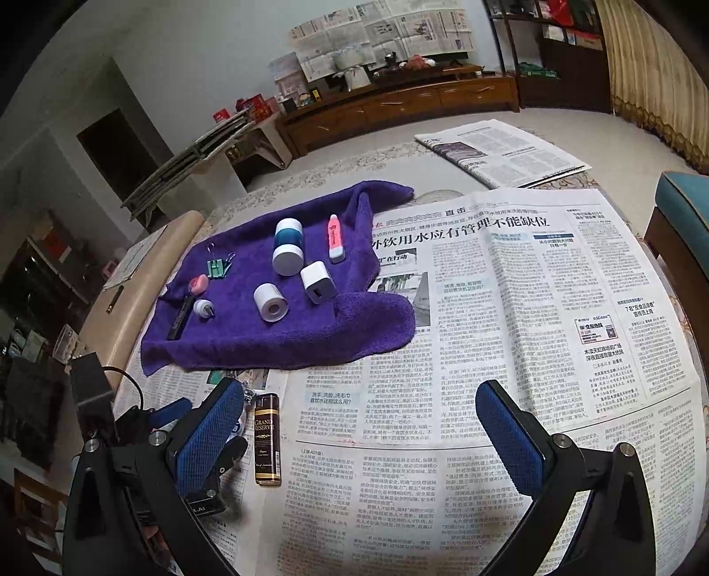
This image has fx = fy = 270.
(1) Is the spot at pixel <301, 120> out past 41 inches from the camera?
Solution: yes
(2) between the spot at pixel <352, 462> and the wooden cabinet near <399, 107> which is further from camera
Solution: the wooden cabinet near <399, 107>
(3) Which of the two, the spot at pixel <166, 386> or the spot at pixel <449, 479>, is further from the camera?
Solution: the spot at pixel <166, 386>
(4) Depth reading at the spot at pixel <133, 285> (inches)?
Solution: 17.9 inches
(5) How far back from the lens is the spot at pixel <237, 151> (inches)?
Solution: 73.1 inches
